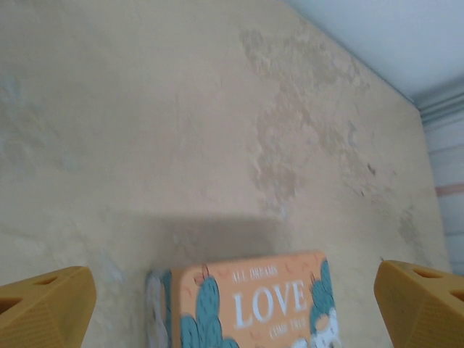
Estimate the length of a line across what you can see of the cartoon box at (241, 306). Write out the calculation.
True size ≈ 18.3 cm
Opposite edges: (146, 315), (333, 298)
Size in pixels = √((333 − 146)² + (315 − 298)²) = 188 px
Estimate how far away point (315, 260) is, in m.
0.288
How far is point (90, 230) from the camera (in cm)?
24.0
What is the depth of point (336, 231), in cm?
44.2
